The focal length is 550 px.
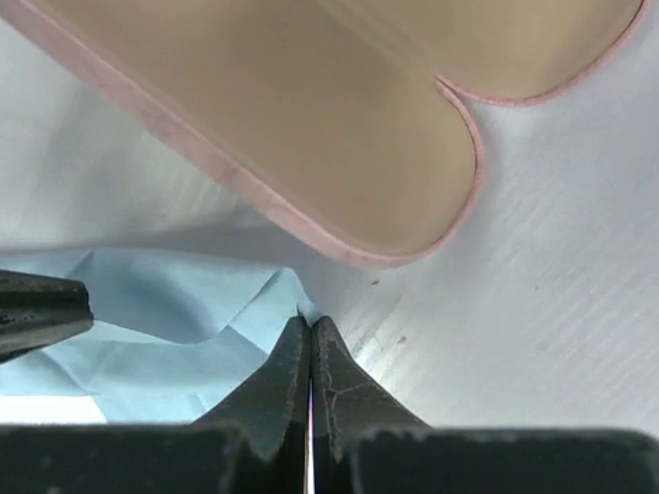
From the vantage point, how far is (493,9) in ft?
0.47

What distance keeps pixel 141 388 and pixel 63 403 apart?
3.9 cm

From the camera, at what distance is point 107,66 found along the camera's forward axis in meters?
0.11

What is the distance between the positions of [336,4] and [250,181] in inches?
2.50

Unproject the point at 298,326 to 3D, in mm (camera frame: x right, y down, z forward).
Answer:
(-7, 19, 132)

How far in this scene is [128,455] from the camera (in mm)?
33

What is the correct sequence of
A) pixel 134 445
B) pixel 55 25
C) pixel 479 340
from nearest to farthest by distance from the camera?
pixel 134 445 < pixel 55 25 < pixel 479 340

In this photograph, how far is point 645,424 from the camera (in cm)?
16.7

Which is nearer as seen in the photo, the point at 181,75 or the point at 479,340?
the point at 181,75

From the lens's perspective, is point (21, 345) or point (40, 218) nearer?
point (21, 345)

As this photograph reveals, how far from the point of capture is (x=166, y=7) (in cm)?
14.0

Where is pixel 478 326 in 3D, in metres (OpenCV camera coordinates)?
(0.045, 0.024, 0.168)

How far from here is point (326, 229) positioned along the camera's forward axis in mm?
113

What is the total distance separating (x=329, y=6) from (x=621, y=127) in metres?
0.08

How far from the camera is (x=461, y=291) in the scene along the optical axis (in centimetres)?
16.6

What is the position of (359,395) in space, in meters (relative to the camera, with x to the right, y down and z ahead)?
(0.005, 0.025, 0.090)

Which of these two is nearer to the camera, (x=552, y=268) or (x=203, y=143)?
(x=203, y=143)

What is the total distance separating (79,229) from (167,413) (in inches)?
2.82

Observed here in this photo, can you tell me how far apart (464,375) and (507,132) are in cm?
7.5

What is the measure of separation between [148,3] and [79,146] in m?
0.06

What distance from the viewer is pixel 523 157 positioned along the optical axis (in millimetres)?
153

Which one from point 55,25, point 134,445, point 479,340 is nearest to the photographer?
point 134,445

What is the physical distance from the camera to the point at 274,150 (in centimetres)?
11.9
